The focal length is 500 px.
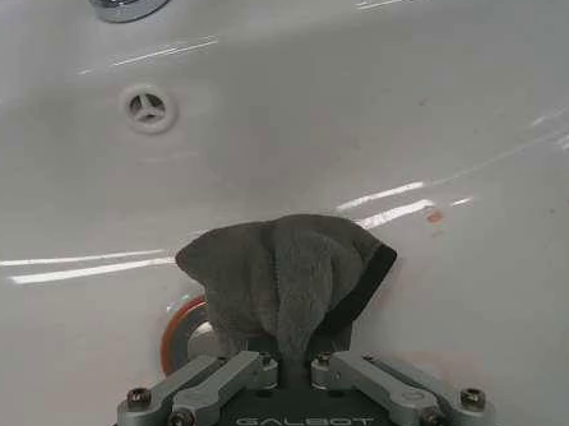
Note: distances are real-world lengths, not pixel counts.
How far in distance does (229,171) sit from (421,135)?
10.3 cm

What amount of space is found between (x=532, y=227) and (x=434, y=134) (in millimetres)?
67

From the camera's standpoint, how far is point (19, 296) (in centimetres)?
30.2

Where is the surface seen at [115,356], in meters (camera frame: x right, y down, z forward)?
(-0.099, 0.084, 0.285)

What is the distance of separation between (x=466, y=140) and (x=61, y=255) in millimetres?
242

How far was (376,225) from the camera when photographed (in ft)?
0.899

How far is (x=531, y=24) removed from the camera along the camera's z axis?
0.746 feet

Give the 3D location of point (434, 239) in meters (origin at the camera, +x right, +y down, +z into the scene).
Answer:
(0.079, 0.014, 0.267)

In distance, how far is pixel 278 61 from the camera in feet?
0.789

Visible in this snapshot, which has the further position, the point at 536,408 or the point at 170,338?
the point at 170,338

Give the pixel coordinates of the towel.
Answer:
(286, 271)

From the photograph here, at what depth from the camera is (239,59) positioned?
0.241 meters

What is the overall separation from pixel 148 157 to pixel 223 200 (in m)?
0.048

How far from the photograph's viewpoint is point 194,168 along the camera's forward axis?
0.898 feet

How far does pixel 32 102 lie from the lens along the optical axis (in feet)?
0.833

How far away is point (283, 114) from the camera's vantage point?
0.840 ft

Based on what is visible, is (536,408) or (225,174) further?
(225,174)
